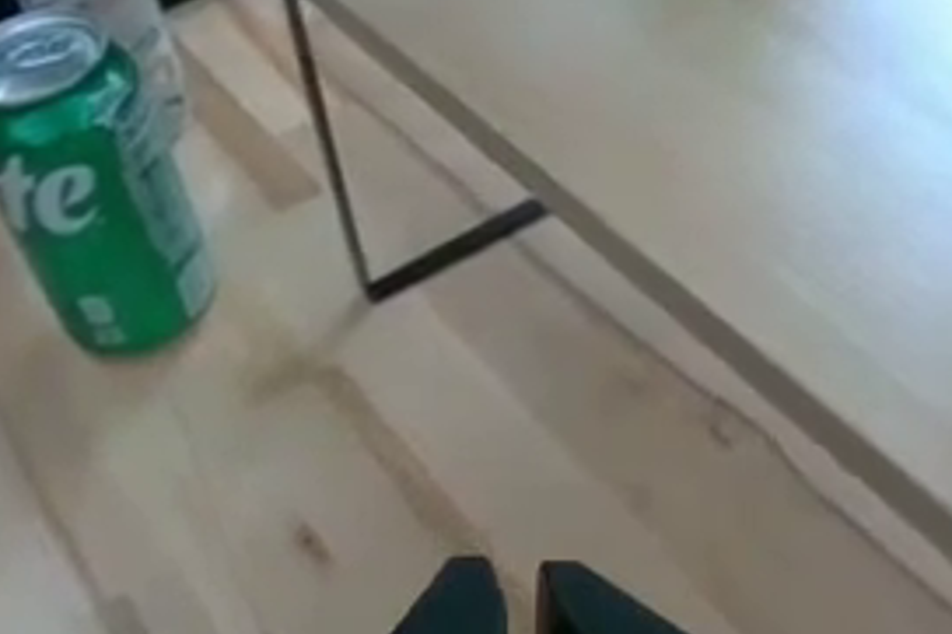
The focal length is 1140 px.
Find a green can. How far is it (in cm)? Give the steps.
Location: (68, 152)
Edges: (14, 18), (149, 349)
Apparent size = √((149 - 14)² + (349 - 18)²) = 357 px
True size ≈ 12.6 cm
Depth = focal length · true size / apparent size = 1140 · 12.6 / 357 = 40.2 cm
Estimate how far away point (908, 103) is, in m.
0.26
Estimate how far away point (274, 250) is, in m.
0.48
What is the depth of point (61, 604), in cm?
38.4
